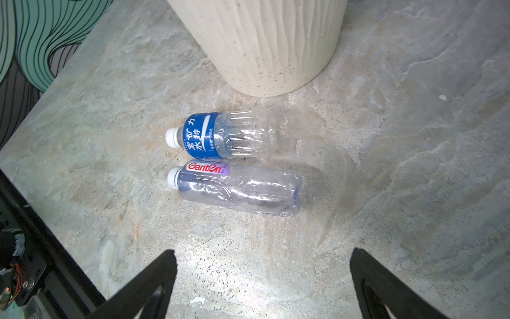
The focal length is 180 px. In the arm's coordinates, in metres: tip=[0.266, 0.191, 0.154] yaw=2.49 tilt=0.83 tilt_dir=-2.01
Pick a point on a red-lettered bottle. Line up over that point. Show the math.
Red-lettered bottle: pixel (237, 187)
Going straight down, the gripper lands at: (286, 238)
Gap right in the picture: about -0.051 m
Gap up in the picture: about 0.055 m
Picture right, in the arm's axes = (cos(yaw), sin(yaw)) = (cos(2.49), sin(2.49)) = (-0.795, 0.606)
Picture up, in the arm's axes = (-sin(yaw), cos(yaw)) = (-0.606, -0.795)
Move = gap right * picture right + gap up * picture up = -0.051 * (-0.795, 0.606) + 0.055 * (-0.606, -0.795) = (0.007, -0.075) m
Goal = tip + move = (0.266, 0.191) + (0.007, -0.075) = (0.273, 0.116) m
Length of the move = sqrt(0.007^2 + (-0.075)^2) = 0.075 m
Lined up before moving (within 0.02 m)? 0.075 >= 0.02, so no
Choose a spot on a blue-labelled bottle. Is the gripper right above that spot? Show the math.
Blue-labelled bottle: pixel (220, 135)
Going straight down, the gripper lands at: (286, 238)
Gap right in the picture: about -0.072 m
Gap up in the picture: about 0.117 m
Picture right, in the arm's axes = (cos(yaw), sin(yaw)) = (cos(2.49), sin(2.49)) = (-0.795, 0.606)
Picture up, in the arm's axes = (-sin(yaw), cos(yaw)) = (-0.606, -0.795)
Move = gap right * picture right + gap up * picture up = -0.072 * (-0.795, 0.606) + 0.117 * (-0.606, -0.795) = (-0.014, -0.137) m
Goal = tip + move = (0.266, 0.191) + (-0.014, -0.137) = (0.252, 0.054) m
Length of the move = sqrt((-0.014)^2 + (-0.137)^2) = 0.138 m
Lined up (within 0.02 m)? 0.138 >= 0.02, so no
